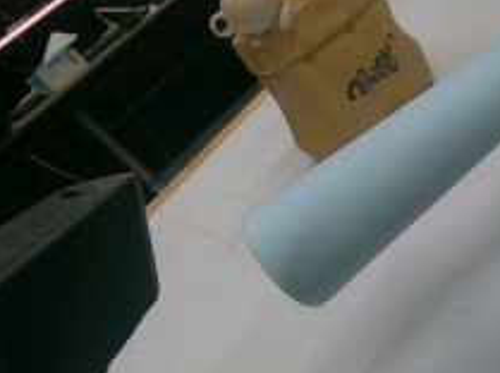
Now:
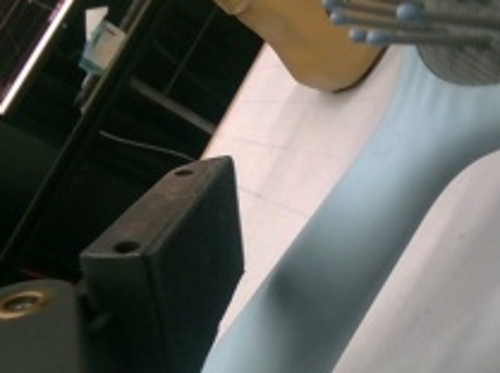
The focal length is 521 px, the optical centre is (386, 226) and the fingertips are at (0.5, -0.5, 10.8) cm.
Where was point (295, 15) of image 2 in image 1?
[319, 90]
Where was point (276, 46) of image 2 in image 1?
[288, 112]
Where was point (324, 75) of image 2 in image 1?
[327, 147]
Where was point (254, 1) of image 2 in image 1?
[286, 69]
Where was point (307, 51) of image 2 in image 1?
[318, 122]
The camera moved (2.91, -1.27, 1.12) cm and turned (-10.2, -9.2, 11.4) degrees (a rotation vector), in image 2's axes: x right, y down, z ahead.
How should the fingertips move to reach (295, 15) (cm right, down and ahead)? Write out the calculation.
Match in image 1: (319, 90)
Lens distortion: small
With the camera's turn undone = (319, 90) rotated by (10.2, 9.2, -11.4) degrees = (365, -3)
Shift in x = 365 - 295 = 70 px
Pixels from centre = 365 - 386 = -21 px
Depth = (focal length * move right - pixels from centre * move ahead) / shift = (521 * 2.91 - (-21) * 1.12) / 70 = (1516.11 - (-23.52)) / 70 = 1539.63 / 70 = 22.0 cm
Right of the camera = (x - centre x) * depth / focal length = (295 - 386) * 22.0 / 521 = -3.8 cm
Down from the camera = (y - centre y) * depth / focal length = (15 - 226) * 22.0 / 521 = -8.9 cm
From the fingertips = (right, down, depth) - fingertips = (-3.8, -8.9, 22.0) - (0.5, -0.5, 10.8) = (-4.3, -8.4, 11.2) cm
Between the fingers? no
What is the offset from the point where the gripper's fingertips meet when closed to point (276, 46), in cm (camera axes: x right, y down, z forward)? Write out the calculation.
Match in image 1: (288, 112)
Lens distortion: small
With the camera's turn undone = (288, 112) rotated by (10.2, 9.2, -11.4) degrees = (339, 28)
Shift in x = 339 - 276 = 63 px
Pixels from centre = 339 - 386 = -47 px
Depth = (focal length * move right - pixels from centre * move ahead) / shift = (521 * 2.91 - (-47) * 1.12) / 63 = (1516.11 - (-52.64)) / 63 = 1568.75 / 63 = 24.9 cm
Right of the camera = (x - centre x) * depth / focal length = (276 - 386) * 24.9 / 521 = -5.3 cm
Down from the camera = (y - centre y) * depth / focal length = (46 - 226) * 24.9 / 521 = -8.6 cm
From the fingertips = (right, down, depth) - fingertips = (-5.3, -8.6, 24.9) - (0.5, -0.5, 10.8) = (-5.8, -8.1, 14.1) cm
Between the fingers? no
